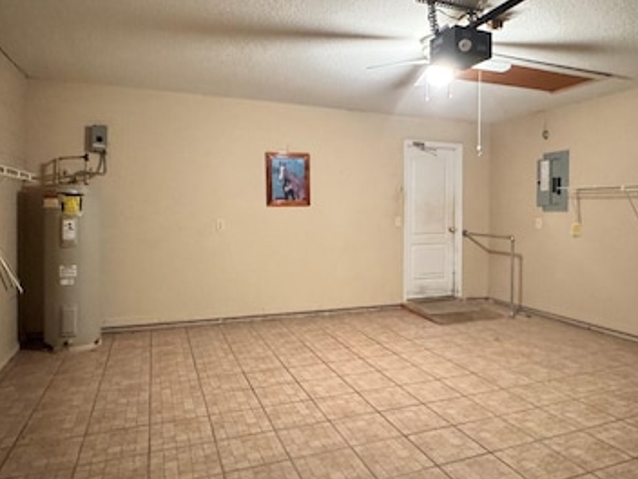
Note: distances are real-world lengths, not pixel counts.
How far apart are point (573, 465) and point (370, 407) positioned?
1199 millimetres

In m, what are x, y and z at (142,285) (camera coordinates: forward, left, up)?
(4.66, 1.81, -0.46)

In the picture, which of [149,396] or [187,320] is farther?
[187,320]

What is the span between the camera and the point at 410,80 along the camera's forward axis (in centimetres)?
394

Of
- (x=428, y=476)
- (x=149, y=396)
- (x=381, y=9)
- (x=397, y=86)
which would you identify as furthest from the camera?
(x=397, y=86)

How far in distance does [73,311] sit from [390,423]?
3.00 meters

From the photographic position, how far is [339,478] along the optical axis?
2.13m

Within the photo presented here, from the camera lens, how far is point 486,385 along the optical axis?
3.15m

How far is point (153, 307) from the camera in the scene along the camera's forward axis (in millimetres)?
4710

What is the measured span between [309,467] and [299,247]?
3.16 meters

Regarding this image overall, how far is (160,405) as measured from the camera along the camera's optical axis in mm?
2980

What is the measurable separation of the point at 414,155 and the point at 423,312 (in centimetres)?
209

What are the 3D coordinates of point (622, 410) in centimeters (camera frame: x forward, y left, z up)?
(269, -199, -110)

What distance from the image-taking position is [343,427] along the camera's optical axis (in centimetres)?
262

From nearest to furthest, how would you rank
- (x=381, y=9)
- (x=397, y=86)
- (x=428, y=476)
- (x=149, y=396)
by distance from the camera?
(x=428, y=476), (x=381, y=9), (x=149, y=396), (x=397, y=86)

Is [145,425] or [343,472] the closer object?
[343,472]

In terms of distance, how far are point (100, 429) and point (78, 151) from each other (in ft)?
9.38

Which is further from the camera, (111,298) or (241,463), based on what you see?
(111,298)

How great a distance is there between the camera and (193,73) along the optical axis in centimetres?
392

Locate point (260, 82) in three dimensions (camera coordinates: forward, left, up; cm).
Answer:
(414, 55, 156)

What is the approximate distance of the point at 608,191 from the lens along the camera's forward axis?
423cm

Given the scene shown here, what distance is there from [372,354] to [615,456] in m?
2.02

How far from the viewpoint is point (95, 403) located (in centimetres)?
302
